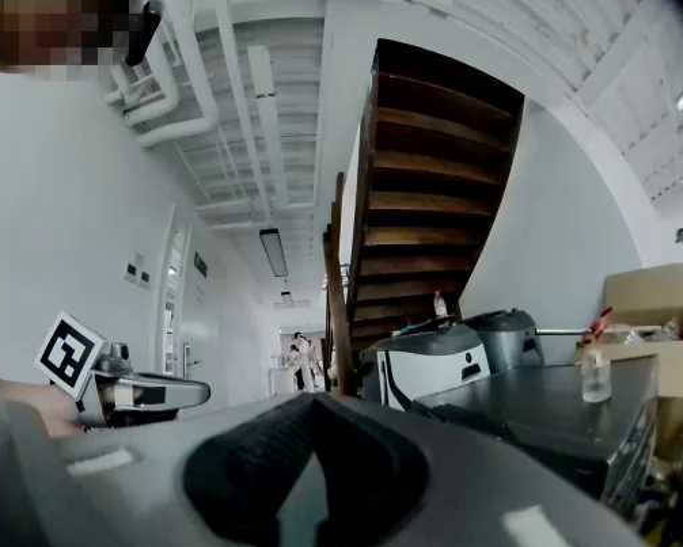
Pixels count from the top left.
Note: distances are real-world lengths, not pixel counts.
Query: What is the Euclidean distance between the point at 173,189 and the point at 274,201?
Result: Approx. 0.87 m.
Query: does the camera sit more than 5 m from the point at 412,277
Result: No.
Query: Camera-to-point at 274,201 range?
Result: Approx. 1.77 m.
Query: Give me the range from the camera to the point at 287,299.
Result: Approx. 3.65 m.
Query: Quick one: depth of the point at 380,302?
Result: Approx. 2.19 m.
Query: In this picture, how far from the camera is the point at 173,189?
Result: Approx. 1.21 m.
